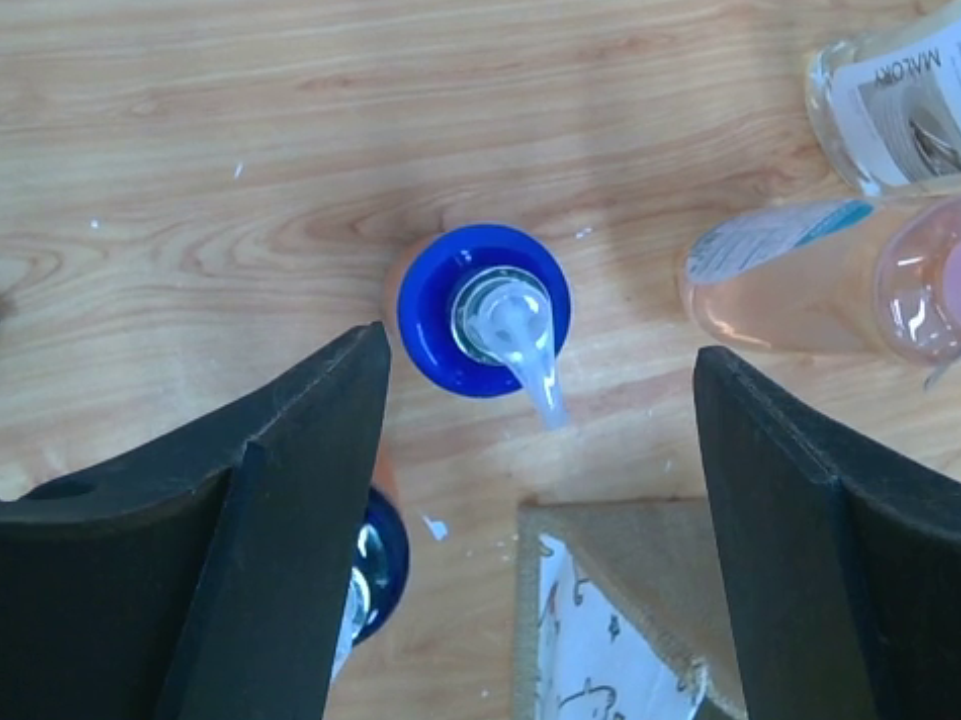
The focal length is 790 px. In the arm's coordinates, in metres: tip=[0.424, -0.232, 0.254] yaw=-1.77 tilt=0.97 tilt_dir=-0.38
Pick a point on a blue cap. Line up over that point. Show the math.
Blue cap: at (470, 249)
Where the gripper would land: (485, 341)
Gap right in the image ≈ 0.000 m
Gap up in the image ≈ 0.026 m
Image right, in the arm's axes = (cos(yaw), sin(yaw)) = (cos(-1.77), sin(-1.77)) = (-0.198, -0.980)
Image up, in the arm's axes = (-sin(yaw), cos(yaw)) = (0.980, -0.198)
Move = gap right · image right + gap up · image up = 0.000 · (-0.198, -0.980) + 0.026 · (0.980, -0.198) = (0.025, -0.005) m
Goal = tip + move = (0.424, -0.232) + (0.025, -0.005) = (0.449, -0.237) m
Distance to move = √(0.025² + (-0.005)²) = 0.025 m
Lined up before the move (within 0.02 m)? 0.025 ≥ 0.02, so no
